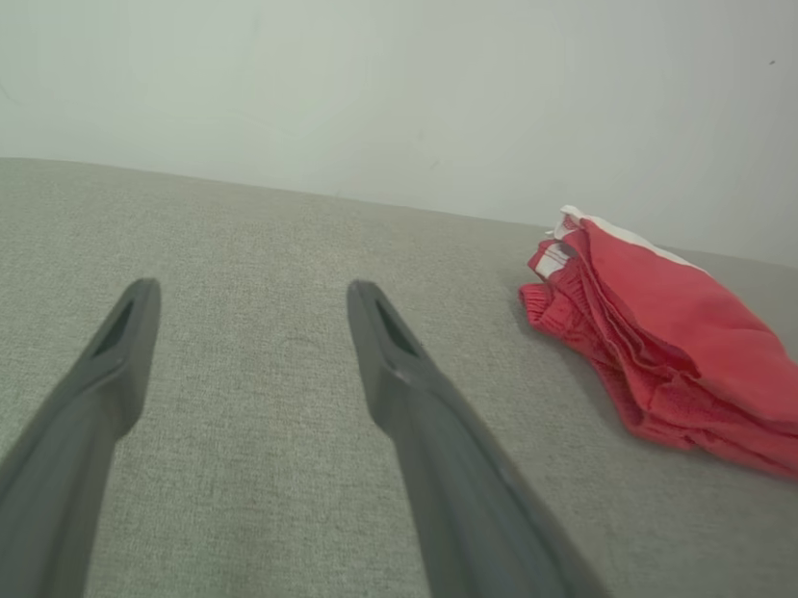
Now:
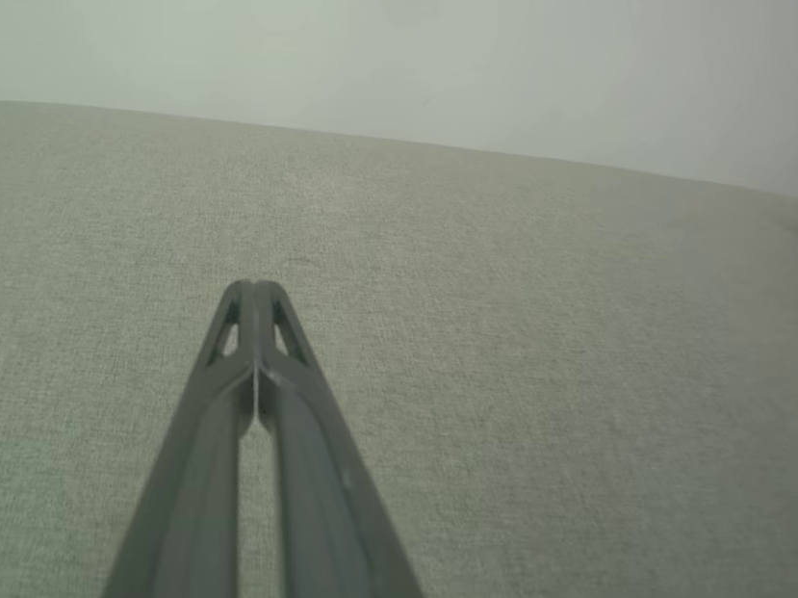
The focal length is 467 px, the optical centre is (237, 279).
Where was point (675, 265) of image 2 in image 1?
hidden
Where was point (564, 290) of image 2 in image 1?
[564, 378]
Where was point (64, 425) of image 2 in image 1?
hidden
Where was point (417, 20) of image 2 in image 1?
[424, 90]
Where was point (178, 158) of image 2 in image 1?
[187, 226]
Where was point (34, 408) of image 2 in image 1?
hidden
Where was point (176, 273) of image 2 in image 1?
[178, 350]
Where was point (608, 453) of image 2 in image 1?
[604, 559]
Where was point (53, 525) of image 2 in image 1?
out of view
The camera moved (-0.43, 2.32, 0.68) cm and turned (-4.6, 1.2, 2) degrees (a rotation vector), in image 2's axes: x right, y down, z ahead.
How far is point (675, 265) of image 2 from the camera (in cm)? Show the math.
Match in image 1: hidden, so can't triangulate
Estimated depth ≈ 30.1 cm
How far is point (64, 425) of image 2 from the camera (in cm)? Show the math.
Match in image 1: hidden, so can't triangulate
Estimated depth ≈ 18.4 cm
